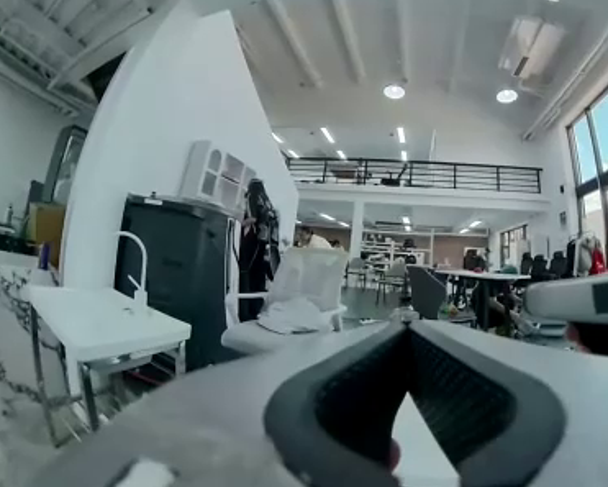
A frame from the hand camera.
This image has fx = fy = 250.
What's the depth of the spot at 592,43 in this frame? Roughly is fine. -> Roughly 136 cm
At what distance from the camera does the spot at 189,258 appear? Roughly is fine. -> Roughly 140 cm
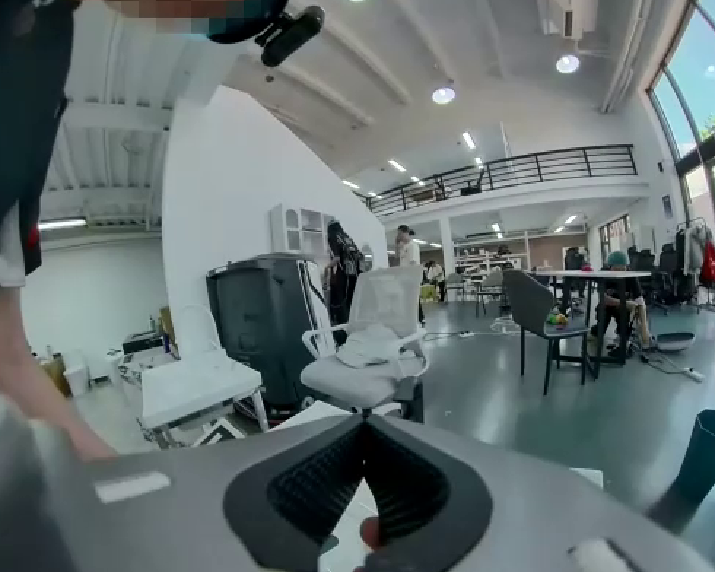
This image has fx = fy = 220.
What's the depth of the spot at 463,387 in this frame? Roughly is fine. -> Roughly 135 cm
At what distance from the camera does the spot at 218,348 appear? Roughly is fine. -> Roughly 91 cm
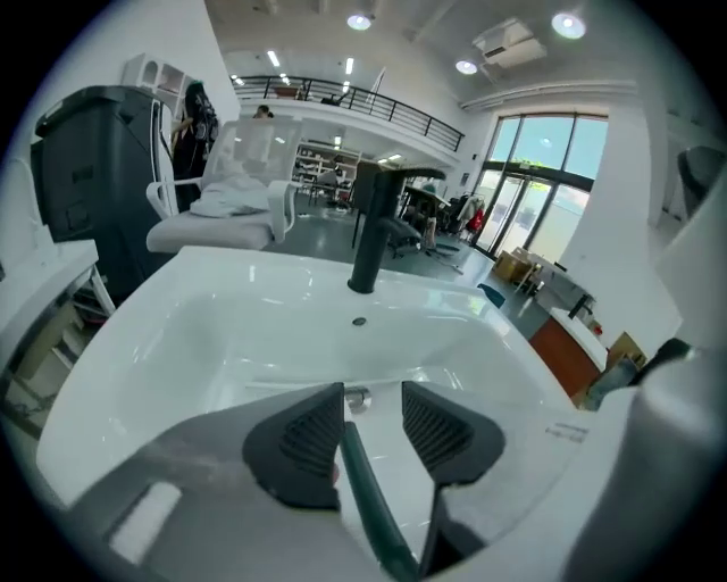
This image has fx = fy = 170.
What's the depth of the spot at 328,288 in this frame? Roughly is fine. -> Roughly 27 cm
At what distance from the camera does the spot at 344,227 appear? Roughly is fine. -> Roughly 228 cm
